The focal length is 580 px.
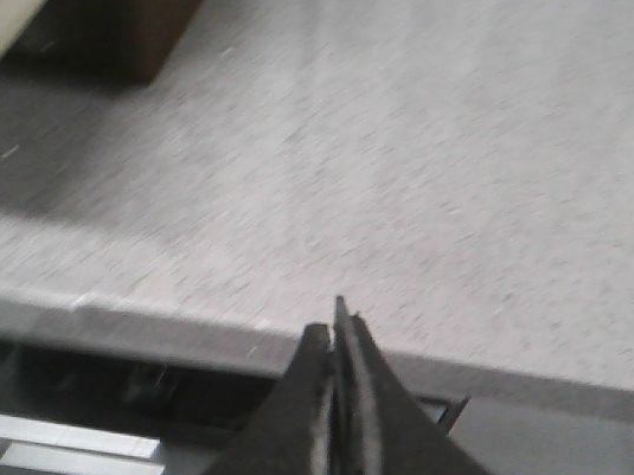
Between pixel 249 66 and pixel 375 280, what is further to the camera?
pixel 249 66

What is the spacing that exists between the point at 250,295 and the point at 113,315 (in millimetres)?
75

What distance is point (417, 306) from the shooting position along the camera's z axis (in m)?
0.329

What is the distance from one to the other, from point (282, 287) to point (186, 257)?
0.191ft

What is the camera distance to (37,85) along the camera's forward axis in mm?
416

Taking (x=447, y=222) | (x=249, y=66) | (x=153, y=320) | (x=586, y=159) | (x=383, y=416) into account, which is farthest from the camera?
(x=249, y=66)

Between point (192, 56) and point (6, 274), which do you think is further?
point (192, 56)

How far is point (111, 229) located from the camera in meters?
0.346

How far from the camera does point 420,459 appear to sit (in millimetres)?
70

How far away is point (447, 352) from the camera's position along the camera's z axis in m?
0.313

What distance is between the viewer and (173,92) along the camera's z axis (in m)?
0.424

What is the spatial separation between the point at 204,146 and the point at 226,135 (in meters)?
0.018

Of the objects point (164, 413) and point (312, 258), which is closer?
point (312, 258)

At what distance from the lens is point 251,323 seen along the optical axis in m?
0.315

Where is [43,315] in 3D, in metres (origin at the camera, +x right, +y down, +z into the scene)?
(-0.151, 0.043, 0.331)

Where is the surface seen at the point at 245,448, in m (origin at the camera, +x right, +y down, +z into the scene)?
(-0.009, 0.026, 0.074)

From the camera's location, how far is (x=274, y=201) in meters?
0.368

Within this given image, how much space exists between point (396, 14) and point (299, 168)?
0.216 meters

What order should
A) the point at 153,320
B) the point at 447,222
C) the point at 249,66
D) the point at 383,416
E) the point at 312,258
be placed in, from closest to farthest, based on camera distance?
the point at 383,416, the point at 153,320, the point at 312,258, the point at 447,222, the point at 249,66

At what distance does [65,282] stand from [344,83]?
9.72 inches

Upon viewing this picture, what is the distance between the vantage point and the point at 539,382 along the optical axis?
31.2cm

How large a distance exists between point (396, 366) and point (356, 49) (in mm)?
276

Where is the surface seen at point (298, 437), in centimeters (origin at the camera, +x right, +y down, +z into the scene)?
(-0.2, 2.5, 7.6)
